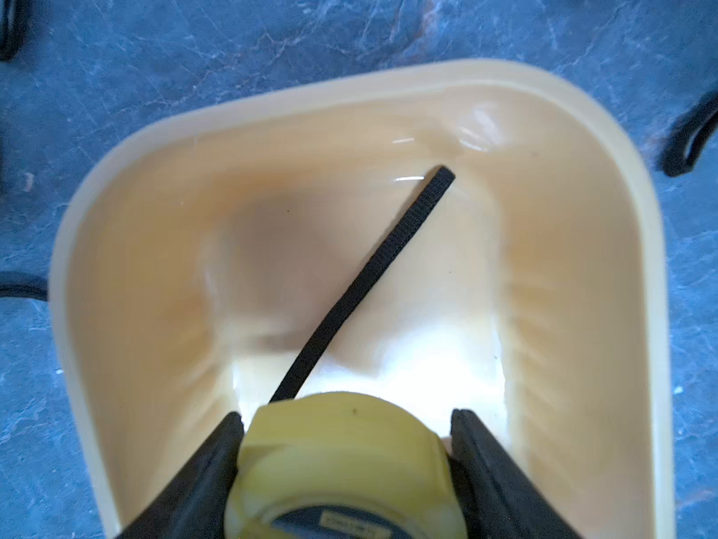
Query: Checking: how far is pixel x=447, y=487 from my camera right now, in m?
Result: 0.069 m
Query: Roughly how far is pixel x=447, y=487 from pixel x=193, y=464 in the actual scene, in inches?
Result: 2.4 in
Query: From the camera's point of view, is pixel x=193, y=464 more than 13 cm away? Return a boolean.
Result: false
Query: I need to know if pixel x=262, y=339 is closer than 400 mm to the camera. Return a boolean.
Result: true
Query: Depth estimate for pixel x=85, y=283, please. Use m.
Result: 0.083 m
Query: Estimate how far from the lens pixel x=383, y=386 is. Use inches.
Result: 5.9 in
